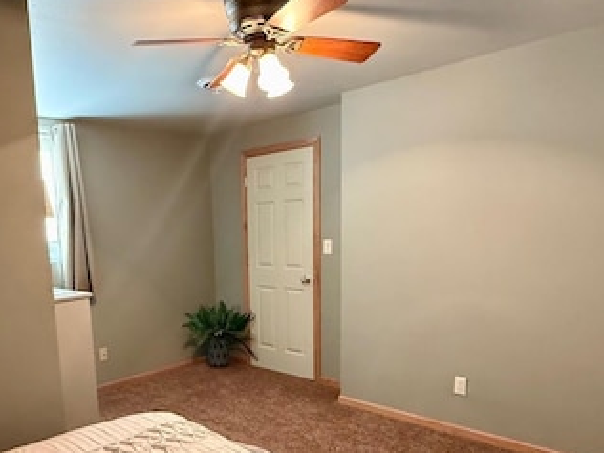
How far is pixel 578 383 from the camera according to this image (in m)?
2.94

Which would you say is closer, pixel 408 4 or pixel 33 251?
pixel 33 251

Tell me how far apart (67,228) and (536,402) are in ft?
11.3

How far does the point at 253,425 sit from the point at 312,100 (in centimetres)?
243

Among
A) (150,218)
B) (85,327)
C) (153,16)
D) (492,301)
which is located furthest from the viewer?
(150,218)

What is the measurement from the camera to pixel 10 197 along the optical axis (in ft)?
5.89

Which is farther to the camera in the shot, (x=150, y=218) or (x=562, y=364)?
(x=150, y=218)

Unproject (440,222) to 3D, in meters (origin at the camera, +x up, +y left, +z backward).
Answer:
(-0.01, -0.81, -3.37)

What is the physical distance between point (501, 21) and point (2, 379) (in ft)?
9.14

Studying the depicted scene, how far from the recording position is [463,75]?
130 inches

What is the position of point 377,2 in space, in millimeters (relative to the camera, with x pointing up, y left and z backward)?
(918, -273, -2401)

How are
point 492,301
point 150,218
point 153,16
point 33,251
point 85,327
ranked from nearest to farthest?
point 33,251
point 153,16
point 85,327
point 492,301
point 150,218

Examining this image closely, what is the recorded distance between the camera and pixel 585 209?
2953 mm

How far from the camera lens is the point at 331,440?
10.1 feet

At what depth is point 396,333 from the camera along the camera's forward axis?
3.54 meters

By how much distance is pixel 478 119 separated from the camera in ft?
10.7

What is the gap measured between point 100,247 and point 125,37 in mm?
2184

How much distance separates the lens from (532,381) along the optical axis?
307 cm

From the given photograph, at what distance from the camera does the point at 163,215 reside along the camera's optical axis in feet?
14.9

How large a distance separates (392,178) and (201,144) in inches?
84.8

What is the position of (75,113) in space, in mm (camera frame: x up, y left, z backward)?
(875, 1785, -3735)

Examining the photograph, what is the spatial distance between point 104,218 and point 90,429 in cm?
275

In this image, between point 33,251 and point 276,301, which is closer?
point 33,251
